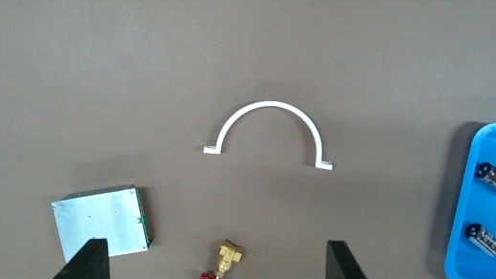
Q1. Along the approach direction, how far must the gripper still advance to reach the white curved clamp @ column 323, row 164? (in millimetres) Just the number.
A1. 398

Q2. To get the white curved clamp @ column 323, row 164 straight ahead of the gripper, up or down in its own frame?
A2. down

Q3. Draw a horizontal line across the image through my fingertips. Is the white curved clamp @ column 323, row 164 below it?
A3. no

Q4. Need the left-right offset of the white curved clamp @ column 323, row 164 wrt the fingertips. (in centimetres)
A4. 13.7 right

